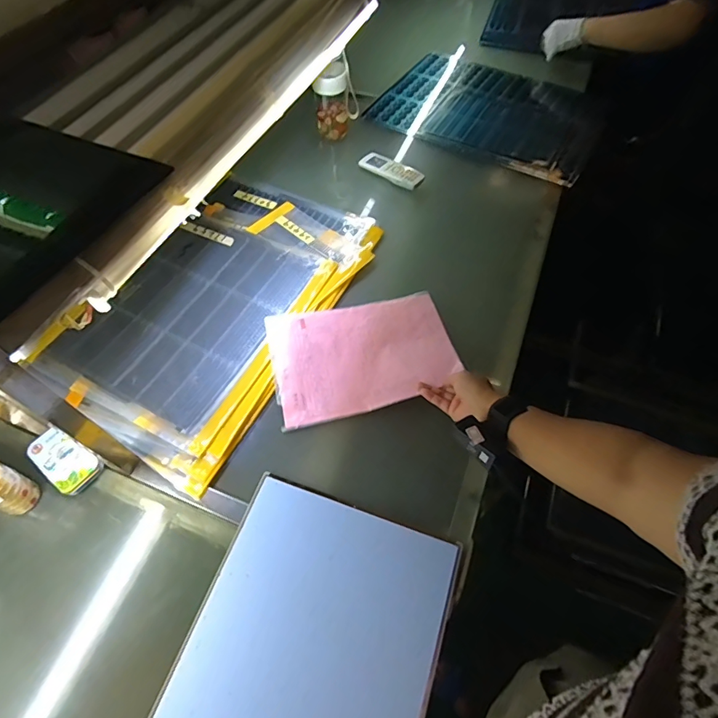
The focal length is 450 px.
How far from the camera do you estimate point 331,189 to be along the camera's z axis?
4.024ft

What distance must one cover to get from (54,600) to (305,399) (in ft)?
1.409

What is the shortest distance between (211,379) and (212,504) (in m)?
0.203

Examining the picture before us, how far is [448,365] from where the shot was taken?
0.725 m

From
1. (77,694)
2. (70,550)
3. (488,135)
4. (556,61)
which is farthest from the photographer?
(556,61)

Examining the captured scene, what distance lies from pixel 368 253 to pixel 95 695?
0.774 meters

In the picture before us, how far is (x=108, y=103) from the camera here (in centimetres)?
77.3

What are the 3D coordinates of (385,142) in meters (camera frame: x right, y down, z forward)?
(0.065, -0.536, 1.110)

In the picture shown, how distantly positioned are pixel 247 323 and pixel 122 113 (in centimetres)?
40.0

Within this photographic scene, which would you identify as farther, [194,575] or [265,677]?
[194,575]

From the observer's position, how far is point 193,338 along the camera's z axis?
78.7 cm

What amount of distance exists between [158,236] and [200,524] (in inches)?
15.39

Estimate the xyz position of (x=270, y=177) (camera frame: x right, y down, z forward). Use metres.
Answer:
(-0.244, -0.500, 1.237)

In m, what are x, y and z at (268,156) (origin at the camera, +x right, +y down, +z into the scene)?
(-0.239, -0.533, 1.177)

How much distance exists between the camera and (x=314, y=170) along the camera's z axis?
119.2 cm

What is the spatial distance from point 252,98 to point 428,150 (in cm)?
49.7

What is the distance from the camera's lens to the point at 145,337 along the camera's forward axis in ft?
2.607

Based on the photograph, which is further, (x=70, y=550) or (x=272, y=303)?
(x=272, y=303)

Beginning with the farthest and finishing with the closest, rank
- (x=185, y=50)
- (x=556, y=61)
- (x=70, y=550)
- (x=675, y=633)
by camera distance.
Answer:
(x=556, y=61), (x=185, y=50), (x=70, y=550), (x=675, y=633)

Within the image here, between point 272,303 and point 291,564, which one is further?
point 272,303

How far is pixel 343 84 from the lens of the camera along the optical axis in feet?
3.178

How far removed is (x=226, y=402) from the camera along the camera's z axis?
2.341 feet

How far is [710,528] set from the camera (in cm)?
25.9
